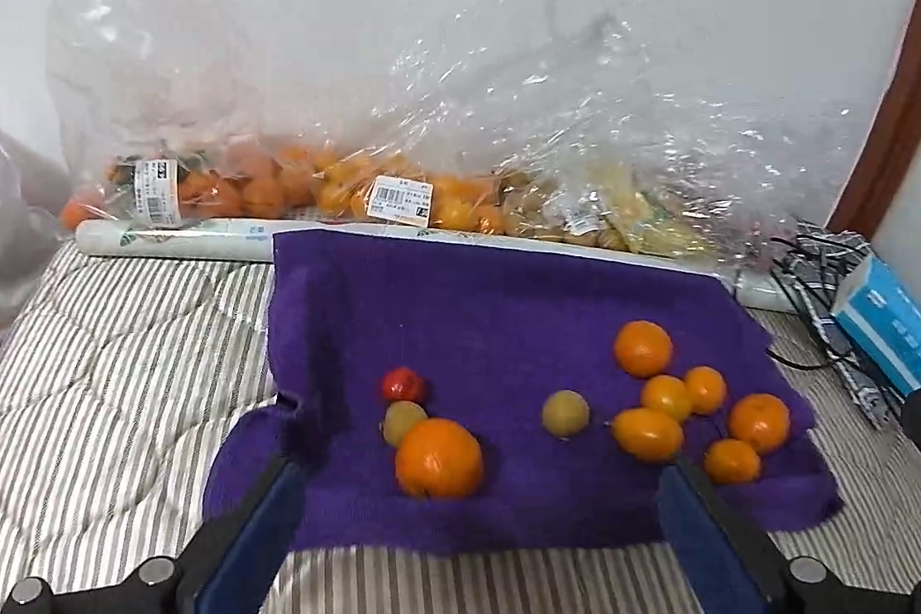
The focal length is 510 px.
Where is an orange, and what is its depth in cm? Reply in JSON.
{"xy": [437, 462], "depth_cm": 23.0}
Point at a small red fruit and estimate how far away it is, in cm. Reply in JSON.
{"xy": [400, 383], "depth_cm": 27.9}
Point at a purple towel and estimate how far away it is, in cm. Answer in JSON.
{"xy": [497, 327], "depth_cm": 35.7}
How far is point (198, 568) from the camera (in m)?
0.068
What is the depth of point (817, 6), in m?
0.408
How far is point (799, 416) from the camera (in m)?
0.294
